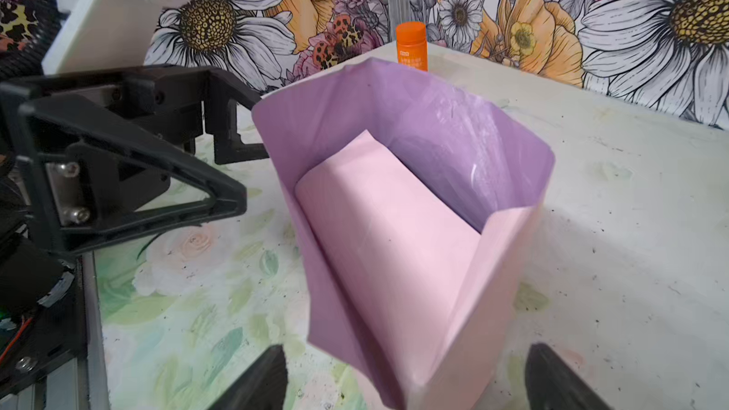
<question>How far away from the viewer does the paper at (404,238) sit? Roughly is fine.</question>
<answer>16 centimetres</answer>
